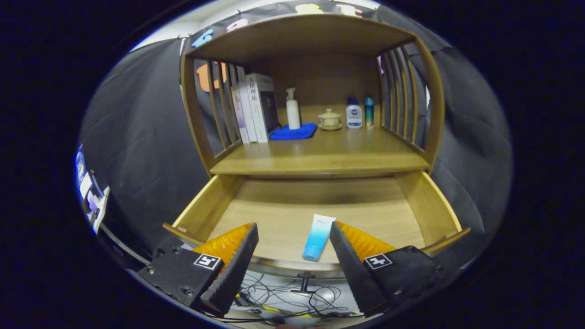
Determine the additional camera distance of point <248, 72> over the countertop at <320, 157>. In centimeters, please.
13.7
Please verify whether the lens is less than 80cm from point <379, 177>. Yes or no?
Yes
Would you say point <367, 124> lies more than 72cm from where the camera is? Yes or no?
No
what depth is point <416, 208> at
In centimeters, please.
24.4
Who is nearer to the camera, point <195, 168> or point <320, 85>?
point <320, 85>
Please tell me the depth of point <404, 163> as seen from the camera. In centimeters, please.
25.0
